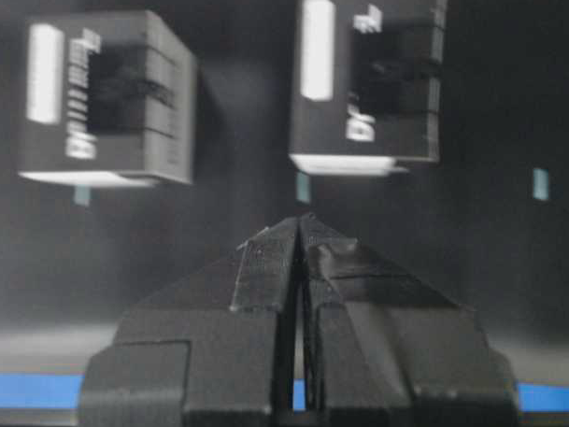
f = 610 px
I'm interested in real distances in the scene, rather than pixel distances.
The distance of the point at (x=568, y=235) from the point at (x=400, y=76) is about 4.2 inches.
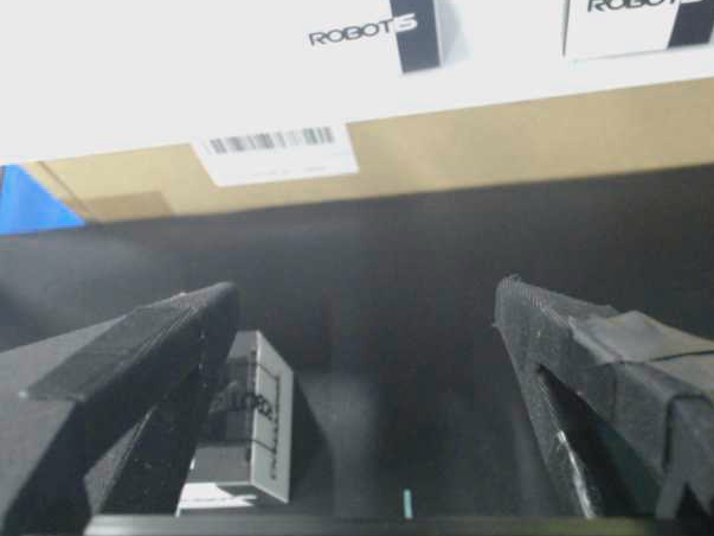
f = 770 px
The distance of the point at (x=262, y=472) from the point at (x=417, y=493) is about 2.7 inches.
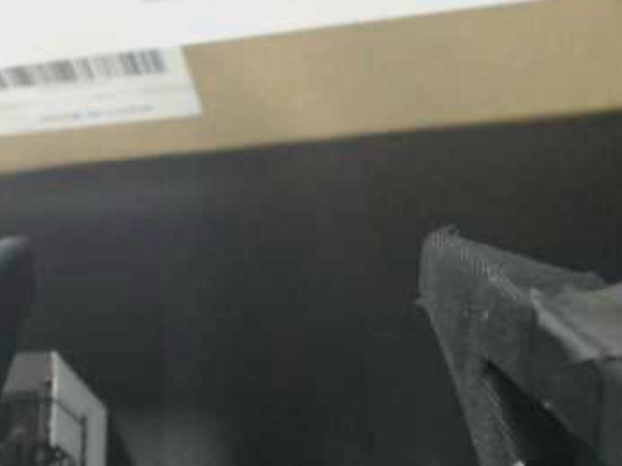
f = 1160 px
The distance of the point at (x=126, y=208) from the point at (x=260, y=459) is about 3.8 inches.
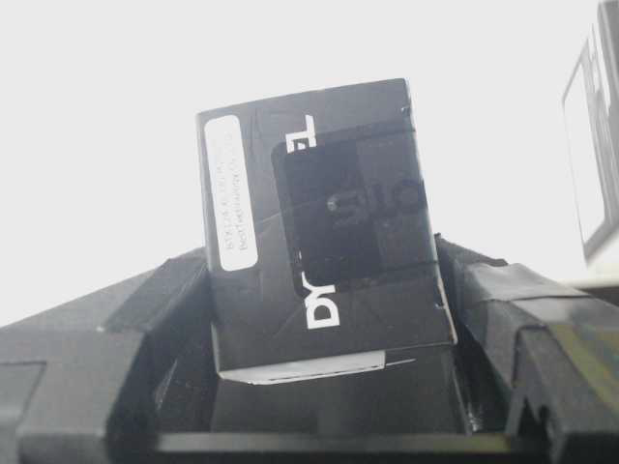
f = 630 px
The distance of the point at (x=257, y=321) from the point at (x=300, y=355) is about 0.4 inches.
